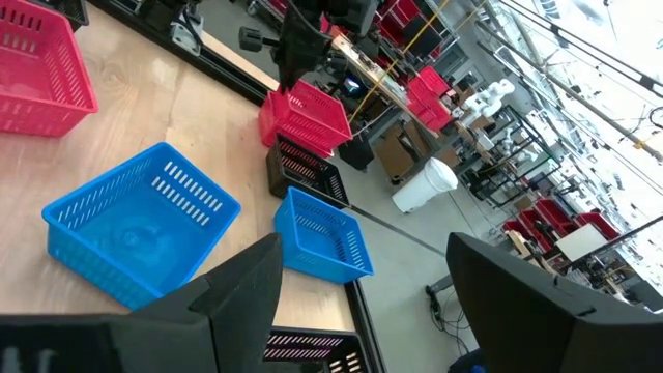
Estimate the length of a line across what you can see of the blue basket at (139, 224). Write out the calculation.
Actual span ≈ 14.8 cm
Edge pixels: (87, 279), (186, 160)
Span in pixels = sqrt((186 - 87)^2 + (279 - 160)^2) = 155 px
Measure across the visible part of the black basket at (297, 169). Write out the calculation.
Actual span ≈ 16.2 cm
Edge pixels: (266, 159), (348, 201)
Span in pixels = sqrt((348 - 266)^2 + (201 - 159)^2) = 92 px
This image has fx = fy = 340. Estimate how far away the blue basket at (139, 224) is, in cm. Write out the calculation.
Depth = focal length * actual span / span in pixels = 340 * 14.8 / 155 = 32.5 cm
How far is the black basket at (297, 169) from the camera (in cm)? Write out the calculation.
Depth = focal length * actual span / span in pixels = 340 * 16.2 / 92 = 59.9 cm
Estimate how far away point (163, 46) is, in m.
0.580
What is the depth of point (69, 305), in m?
0.258
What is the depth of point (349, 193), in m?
2.779
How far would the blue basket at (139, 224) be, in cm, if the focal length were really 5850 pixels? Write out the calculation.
Depth = focal length * actual span / span in pixels = 5850 * 14.8 / 155 = 558.6 cm
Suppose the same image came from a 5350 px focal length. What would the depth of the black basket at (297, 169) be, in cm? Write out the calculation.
Depth = focal length * actual span / span in pixels = 5350 * 16.2 / 92 = 942.1 cm
